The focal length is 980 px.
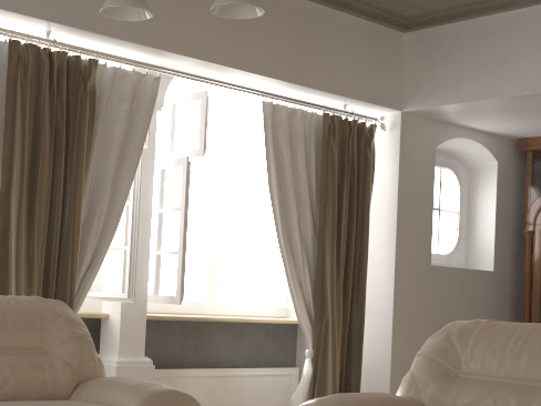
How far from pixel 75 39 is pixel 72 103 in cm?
38

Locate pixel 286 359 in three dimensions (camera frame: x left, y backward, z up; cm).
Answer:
(-12, -742, -119)

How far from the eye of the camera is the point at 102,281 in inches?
246

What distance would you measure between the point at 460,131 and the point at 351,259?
1462 millimetres

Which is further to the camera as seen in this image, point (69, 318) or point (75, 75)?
point (75, 75)

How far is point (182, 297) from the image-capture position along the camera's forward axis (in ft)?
19.7

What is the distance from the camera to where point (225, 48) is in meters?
5.87

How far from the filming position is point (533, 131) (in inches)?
300

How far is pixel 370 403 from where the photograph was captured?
3989mm

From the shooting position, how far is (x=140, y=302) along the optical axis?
601 centimetres

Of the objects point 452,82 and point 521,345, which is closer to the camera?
point 521,345

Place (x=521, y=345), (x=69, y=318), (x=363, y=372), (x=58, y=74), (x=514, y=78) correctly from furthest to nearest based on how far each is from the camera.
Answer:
(x=363, y=372) > (x=514, y=78) > (x=58, y=74) > (x=69, y=318) > (x=521, y=345)

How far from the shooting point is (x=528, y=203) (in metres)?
7.90

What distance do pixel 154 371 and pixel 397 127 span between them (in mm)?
2467

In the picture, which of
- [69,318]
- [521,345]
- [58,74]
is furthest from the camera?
[58,74]

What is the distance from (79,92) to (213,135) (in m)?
1.99

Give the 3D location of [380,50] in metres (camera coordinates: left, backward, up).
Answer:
(-0.75, -6.89, 1.04)

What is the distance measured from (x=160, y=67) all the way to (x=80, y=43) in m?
0.48

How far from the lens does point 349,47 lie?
6.66 meters

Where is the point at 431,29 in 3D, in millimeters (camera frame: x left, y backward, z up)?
(-1094, -6924, 1182)

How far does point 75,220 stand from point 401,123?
2.78 meters

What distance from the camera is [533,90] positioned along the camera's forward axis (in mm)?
6320

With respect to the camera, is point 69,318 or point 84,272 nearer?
point 69,318
